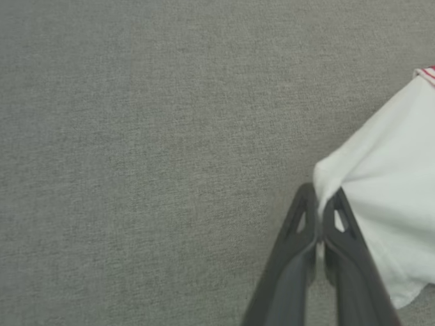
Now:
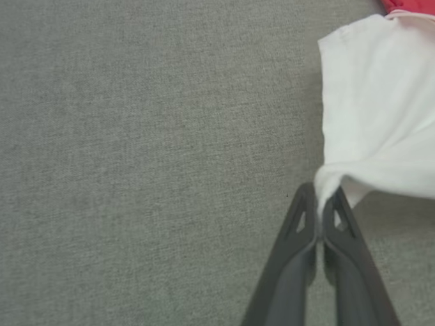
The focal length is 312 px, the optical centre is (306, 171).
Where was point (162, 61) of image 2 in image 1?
[103, 319]
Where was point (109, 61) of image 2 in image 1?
[40, 316]
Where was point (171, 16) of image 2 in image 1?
[115, 243]
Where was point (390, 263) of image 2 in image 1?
out of view
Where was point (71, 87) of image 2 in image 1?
out of view
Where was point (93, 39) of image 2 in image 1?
[19, 279]
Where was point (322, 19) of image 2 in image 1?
hidden
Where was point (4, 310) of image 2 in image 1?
out of view
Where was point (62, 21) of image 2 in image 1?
out of view
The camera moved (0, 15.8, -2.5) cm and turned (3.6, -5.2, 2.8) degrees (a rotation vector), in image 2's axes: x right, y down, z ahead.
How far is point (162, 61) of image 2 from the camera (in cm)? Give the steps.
In image 1: (103, 319)
Lens distortion: small
Corrected for the turn = (103, 319) rotated by (-3.6, 5.2, -2.8) degrees = (143, 344)
Parallax in y = 344 − 61 = 283 px
Pixels from centre = 344 − 171 = 173 px
Depth = (focal length × move down − pixels from centre × move ahead) / parallax = (312 × 15.8 − 173 × (-2.5)) / 283 = (4929.6 − (-432.5)) / 283 = 5362.1 / 283 = 18.9 cm
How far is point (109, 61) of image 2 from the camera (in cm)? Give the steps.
In image 1: (40, 316)
Lens distortion: too large to triangulate
Depth ≈ 18.6 cm
